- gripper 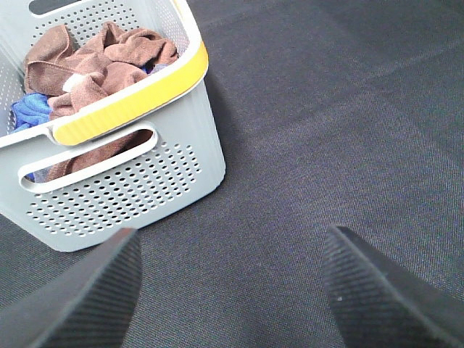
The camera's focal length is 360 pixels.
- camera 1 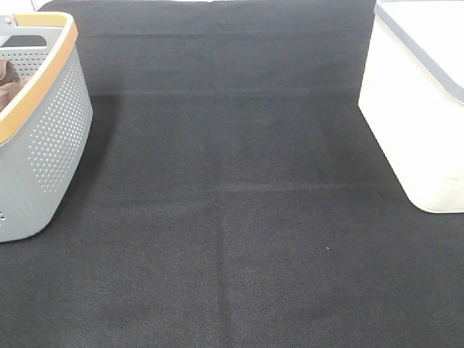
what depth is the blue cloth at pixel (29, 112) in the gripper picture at 0.471 meters
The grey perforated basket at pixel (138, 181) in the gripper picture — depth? 0.363 meters
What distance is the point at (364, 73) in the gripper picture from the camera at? 0.523 meters
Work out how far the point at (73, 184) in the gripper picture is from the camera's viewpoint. 0.333 meters
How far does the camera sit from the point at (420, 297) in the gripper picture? 0.076 meters
